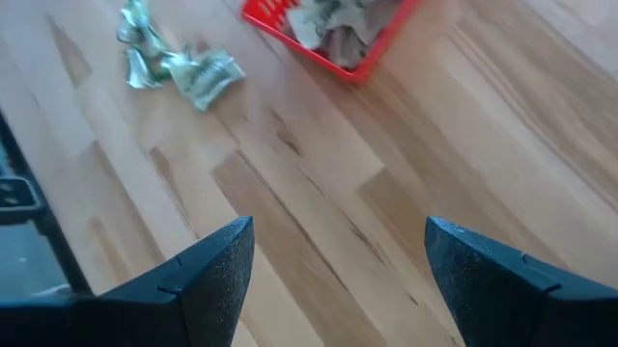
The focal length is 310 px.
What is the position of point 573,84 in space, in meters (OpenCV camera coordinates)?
(0.193, -0.068, 0.233)

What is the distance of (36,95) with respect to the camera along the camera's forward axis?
375 millimetres

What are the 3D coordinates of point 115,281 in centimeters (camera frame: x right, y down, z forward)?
(-20.9, 11.2, 32.5)

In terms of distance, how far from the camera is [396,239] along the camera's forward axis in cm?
25.7

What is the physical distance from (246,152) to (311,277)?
0.421ft

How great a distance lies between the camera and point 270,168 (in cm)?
29.1

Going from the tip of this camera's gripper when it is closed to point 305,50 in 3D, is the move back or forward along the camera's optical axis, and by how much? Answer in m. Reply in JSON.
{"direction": "forward", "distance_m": 0.119}

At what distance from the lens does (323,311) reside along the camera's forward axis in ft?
0.880

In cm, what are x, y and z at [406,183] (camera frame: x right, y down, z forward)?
(7.4, 0.8, 25.8)

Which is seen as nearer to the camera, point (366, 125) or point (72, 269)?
point (366, 125)

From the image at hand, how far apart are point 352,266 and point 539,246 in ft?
0.460

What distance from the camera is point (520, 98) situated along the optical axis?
24.1 cm

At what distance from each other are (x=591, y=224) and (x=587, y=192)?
0.90 inches

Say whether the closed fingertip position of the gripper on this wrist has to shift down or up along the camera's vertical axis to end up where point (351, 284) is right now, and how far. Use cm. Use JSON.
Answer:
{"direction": "down", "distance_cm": 7.4}

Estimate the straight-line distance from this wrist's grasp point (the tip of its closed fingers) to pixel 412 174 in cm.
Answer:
16.5

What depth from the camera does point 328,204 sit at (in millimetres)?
274

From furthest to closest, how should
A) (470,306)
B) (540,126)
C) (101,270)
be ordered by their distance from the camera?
(101,270) > (540,126) > (470,306)

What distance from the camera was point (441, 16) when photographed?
0.262 m

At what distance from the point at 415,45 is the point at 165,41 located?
256 millimetres

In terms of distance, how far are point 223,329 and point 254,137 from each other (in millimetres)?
232

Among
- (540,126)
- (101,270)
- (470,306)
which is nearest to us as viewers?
(470,306)

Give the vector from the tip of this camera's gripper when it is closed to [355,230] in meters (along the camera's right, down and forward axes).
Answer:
(0.024, 0.029, 0.157)

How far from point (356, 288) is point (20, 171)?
0.406 metres

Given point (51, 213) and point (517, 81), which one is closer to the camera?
point (517, 81)

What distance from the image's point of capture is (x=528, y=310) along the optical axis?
0.205 feet

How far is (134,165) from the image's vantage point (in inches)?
13.01

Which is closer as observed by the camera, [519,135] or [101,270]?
[519,135]
